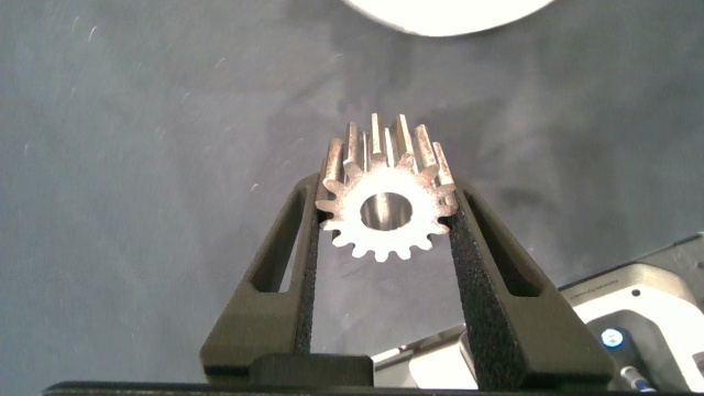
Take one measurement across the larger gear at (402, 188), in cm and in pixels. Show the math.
Real size ≈ 3.6 cm
Edge pixels: (325, 188), (453, 188)
Size in the image = 453 - 325 = 128 px
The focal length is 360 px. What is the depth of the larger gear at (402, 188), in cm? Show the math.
Depth = focal length × real size / size in the image = 360 × 3.6 / 128 = 10.1 cm
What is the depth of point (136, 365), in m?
0.274
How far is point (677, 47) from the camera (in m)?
0.162
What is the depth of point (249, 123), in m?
0.174
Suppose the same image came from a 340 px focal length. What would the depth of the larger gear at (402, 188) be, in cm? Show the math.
Depth = focal length × real size / size in the image = 340 × 3.6 / 128 = 9.6 cm
